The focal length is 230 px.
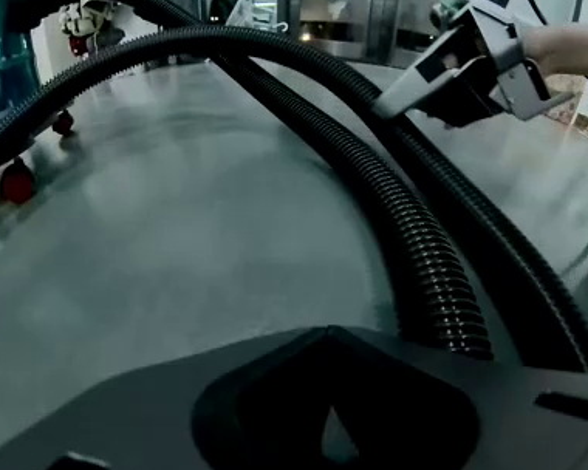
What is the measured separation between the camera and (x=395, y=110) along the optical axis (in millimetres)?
183

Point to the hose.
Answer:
(438, 272)

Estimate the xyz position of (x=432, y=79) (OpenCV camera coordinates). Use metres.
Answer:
(0.113, -0.130, 0.150)

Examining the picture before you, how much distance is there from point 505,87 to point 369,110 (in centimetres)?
12.7

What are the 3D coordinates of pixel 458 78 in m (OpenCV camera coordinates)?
(0.139, -0.135, 0.146)

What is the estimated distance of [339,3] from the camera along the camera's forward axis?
144.1 cm

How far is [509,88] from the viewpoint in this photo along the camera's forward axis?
123 mm

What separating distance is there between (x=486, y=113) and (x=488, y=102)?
1.8cm

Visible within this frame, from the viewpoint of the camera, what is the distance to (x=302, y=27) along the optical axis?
1.665 meters

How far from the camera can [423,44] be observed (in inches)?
58.22

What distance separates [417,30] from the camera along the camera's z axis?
55.60 inches

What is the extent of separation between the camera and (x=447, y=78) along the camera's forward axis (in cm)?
14.3

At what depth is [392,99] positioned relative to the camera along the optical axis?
17.8cm

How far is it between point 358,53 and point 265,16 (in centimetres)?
95.4

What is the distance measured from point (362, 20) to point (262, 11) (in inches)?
37.32
